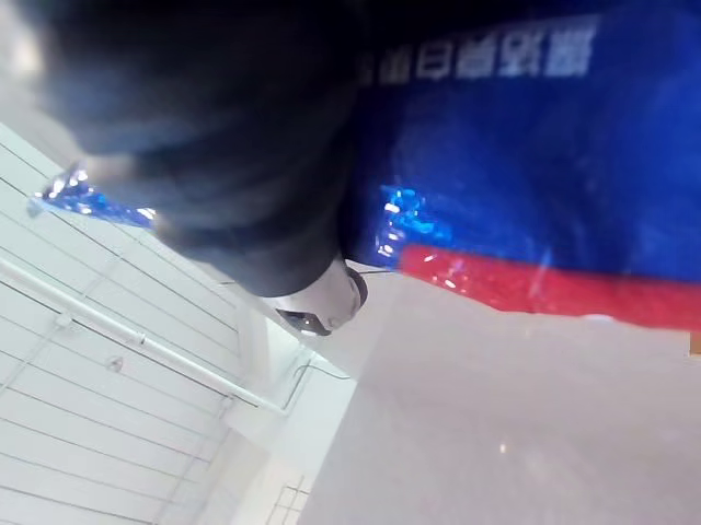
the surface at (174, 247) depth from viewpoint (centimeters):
7.9
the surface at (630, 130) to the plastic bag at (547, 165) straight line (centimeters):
1.2
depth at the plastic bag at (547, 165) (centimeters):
6.1
